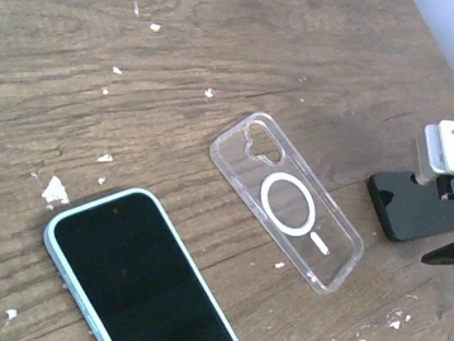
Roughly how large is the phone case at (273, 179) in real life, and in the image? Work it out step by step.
True size ≈ 15.7 cm
Endpoints: (233, 127), (347, 276)
Size in pixels = √((347 - 233)² + (276 - 127)²) = 188 px
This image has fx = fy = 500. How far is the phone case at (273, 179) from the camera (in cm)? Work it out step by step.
Distance from the camera = focal length · true size / size in pixels = 500 · 15.7 / 188 = 41.8 cm
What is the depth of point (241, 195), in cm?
38.5
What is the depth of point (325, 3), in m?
0.57
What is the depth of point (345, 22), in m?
0.58
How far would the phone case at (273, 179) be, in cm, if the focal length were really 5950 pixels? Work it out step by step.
Distance from the camera = focal length · true size / size in pixels = 5950 · 15.7 / 188 = 496.9 cm
